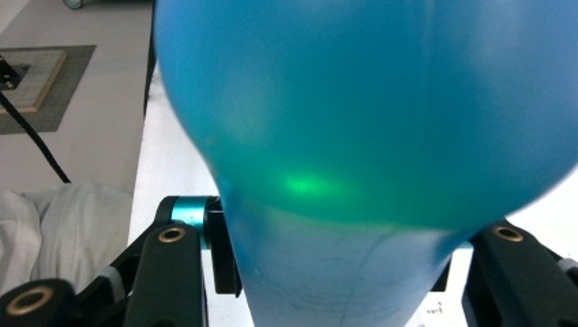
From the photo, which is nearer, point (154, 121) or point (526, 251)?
point (526, 251)

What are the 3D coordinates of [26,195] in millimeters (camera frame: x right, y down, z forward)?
(-356, 44, 400)

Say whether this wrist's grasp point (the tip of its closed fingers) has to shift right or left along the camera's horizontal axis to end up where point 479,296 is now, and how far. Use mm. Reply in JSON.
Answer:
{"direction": "right", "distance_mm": 34}

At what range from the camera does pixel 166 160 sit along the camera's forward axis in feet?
1.012

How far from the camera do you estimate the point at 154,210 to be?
0.274 meters

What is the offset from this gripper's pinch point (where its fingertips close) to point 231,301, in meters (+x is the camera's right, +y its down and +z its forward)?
(-0.054, 0.101, 0.117)

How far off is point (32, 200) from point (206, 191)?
272mm

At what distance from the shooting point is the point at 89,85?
1.342 metres

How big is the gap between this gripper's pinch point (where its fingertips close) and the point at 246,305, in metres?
0.161

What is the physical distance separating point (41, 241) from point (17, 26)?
1.918 m

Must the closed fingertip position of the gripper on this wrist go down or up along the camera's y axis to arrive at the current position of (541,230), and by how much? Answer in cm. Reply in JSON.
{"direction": "down", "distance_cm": 5.6}

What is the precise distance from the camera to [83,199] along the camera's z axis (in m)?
0.418

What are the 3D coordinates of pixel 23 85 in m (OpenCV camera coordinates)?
(-1.163, -0.343, 1.293)

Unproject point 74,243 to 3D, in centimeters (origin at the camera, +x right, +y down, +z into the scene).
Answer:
(-27.1, 10.1, 37.1)

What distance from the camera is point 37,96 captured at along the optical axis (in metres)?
1.256

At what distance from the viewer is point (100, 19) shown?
5.501 feet

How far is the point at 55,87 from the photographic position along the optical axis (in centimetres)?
132.9

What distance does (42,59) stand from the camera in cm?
140.8

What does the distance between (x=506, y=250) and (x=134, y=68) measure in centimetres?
164.2

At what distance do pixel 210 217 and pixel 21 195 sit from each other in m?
0.440

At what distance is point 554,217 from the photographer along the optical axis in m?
0.281

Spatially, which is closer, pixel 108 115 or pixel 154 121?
pixel 154 121

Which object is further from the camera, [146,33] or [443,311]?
[146,33]

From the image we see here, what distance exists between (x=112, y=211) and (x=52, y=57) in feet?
4.799

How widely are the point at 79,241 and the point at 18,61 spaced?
1.545 metres

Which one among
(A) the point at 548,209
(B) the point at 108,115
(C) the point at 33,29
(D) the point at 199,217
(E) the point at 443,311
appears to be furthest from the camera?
(C) the point at 33,29

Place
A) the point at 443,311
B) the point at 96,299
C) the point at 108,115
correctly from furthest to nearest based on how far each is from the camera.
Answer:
the point at 108,115 > the point at 443,311 > the point at 96,299
